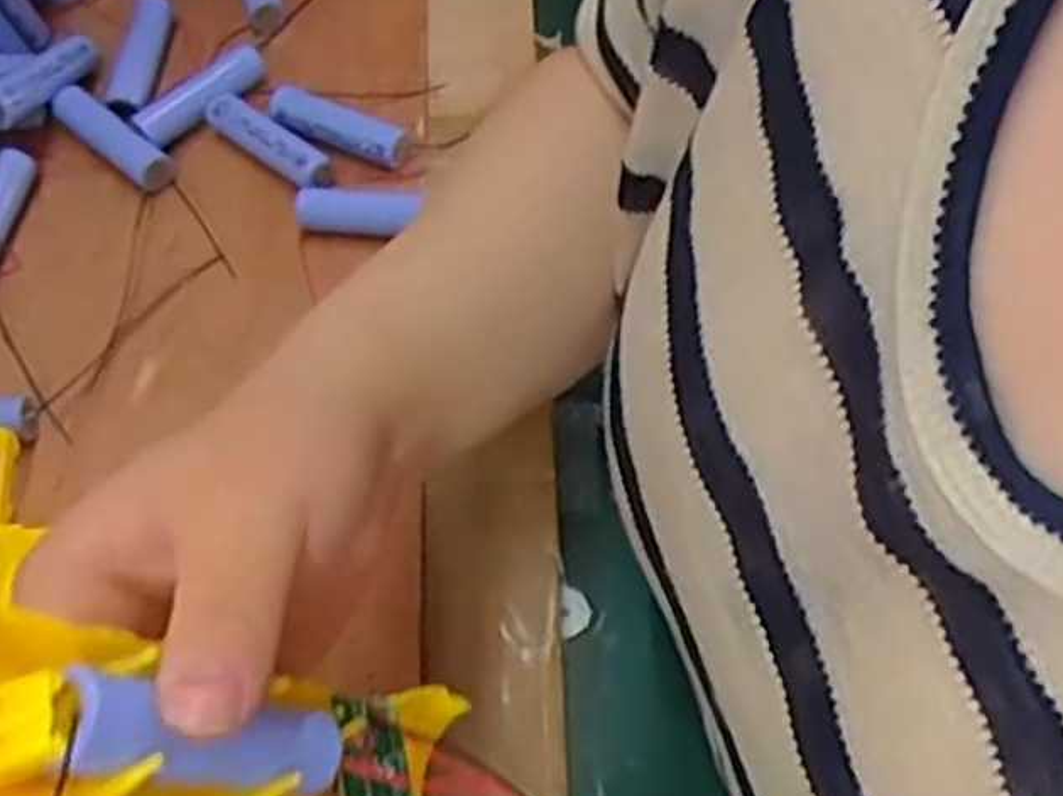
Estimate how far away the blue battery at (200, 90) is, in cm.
51.9
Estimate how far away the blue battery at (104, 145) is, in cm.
50.7
